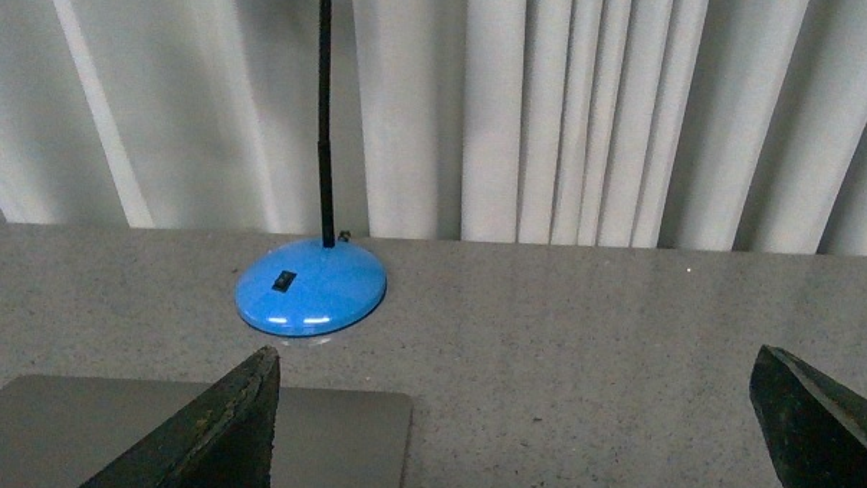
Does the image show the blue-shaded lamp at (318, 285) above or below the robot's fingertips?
Above.
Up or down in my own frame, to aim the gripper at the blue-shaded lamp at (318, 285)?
Down.
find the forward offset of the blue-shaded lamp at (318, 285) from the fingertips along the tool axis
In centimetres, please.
35.0 cm.
